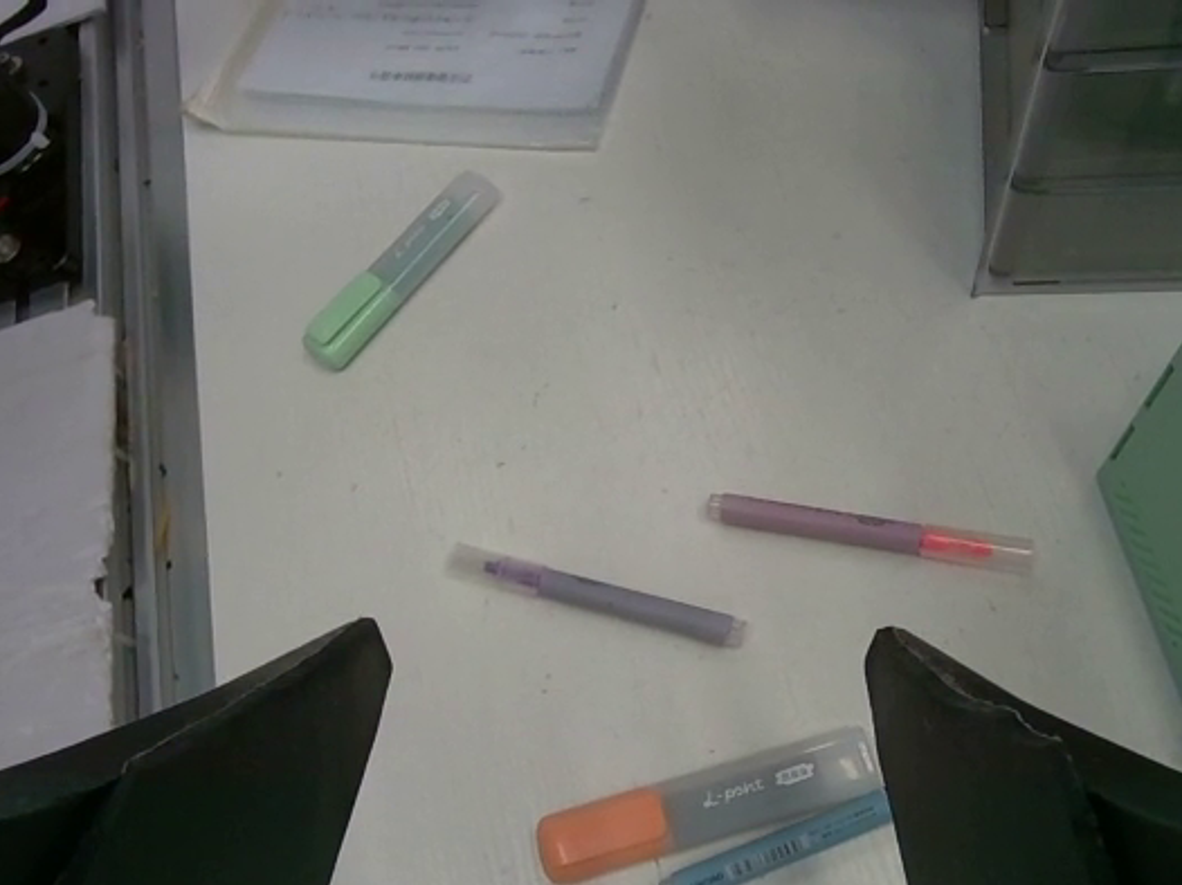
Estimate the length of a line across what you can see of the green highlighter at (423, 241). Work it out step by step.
Real size ≈ 12.1 cm
Edges: (314, 359), (482, 178)
Apparent size = √((482 − 314)² + (359 − 178)²) = 247 px
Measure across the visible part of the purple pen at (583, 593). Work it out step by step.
Real size ≈ 12.2 cm
Edges: (451, 558), (742, 636)
Apparent size = √((742 − 451)² + (636 − 558)²) = 301 px
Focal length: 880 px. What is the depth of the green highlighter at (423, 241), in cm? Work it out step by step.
Distance from the camera = focal length × real size ÷ apparent size = 880 × 12.1 ÷ 247 = 43.1 cm
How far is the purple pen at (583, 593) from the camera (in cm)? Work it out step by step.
Distance from the camera = focal length × real size ÷ apparent size = 880 × 12.2 ÷ 301 = 35.7 cm
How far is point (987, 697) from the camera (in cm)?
11.2
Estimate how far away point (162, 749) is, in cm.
8.9
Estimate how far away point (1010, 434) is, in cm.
34.4
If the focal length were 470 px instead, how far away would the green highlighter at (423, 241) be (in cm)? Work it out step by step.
Distance from the camera = focal length × real size ÷ apparent size = 470 × 12.1 ÷ 247 = 23.0 cm
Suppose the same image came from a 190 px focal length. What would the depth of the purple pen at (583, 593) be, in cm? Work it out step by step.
Distance from the camera = focal length × real size ÷ apparent size = 190 × 12.2 ÷ 301 = 7.7 cm
